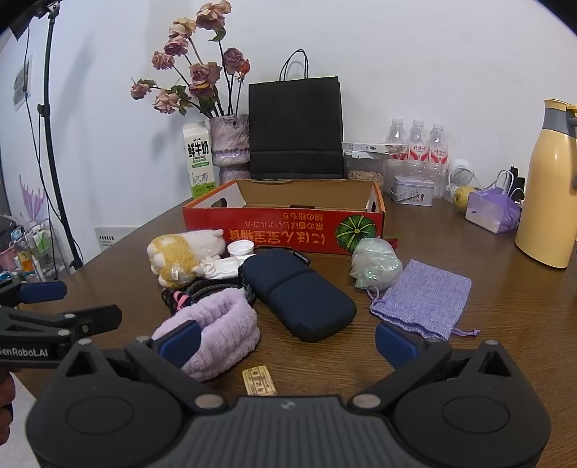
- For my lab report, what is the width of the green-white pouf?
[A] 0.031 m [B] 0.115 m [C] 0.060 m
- [C]
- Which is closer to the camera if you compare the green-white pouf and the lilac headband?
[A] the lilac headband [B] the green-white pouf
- [A]
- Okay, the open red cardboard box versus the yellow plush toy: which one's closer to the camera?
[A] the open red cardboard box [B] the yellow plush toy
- [B]
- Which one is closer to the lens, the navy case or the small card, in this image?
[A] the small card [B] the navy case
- [A]
